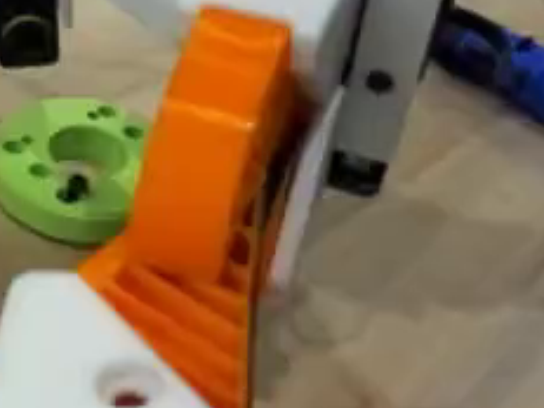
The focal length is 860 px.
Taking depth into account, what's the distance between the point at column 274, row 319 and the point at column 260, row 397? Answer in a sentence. I'd say 4.4 cm.
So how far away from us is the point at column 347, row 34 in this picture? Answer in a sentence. It's 22.0 cm away.
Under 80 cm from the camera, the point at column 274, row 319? yes
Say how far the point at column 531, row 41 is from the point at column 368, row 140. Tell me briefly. Around 38.1 cm, point to point.
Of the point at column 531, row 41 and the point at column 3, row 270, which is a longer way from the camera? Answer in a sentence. The point at column 531, row 41 is the more distant one.
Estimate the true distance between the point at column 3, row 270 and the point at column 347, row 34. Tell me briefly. Roughly 20.2 cm in a straight line.
